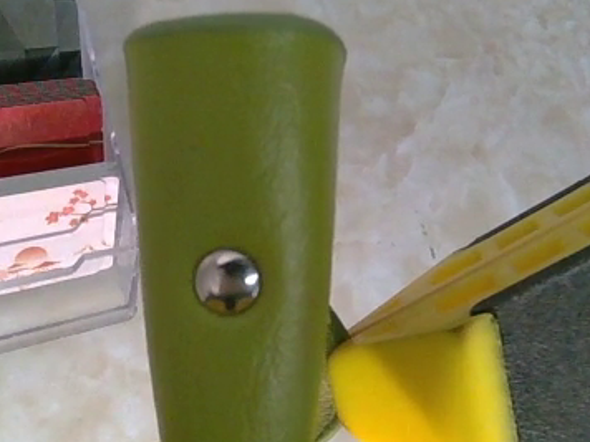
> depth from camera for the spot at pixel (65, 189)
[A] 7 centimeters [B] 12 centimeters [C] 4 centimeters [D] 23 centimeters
D
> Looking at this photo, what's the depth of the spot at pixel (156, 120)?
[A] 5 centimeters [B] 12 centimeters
A
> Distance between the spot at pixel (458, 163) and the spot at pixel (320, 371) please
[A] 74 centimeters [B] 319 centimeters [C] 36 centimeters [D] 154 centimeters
C
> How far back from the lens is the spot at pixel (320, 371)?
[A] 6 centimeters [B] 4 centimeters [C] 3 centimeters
A
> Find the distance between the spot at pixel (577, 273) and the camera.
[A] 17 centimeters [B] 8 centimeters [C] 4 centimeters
B
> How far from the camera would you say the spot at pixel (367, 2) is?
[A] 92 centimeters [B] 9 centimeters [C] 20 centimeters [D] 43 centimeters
D
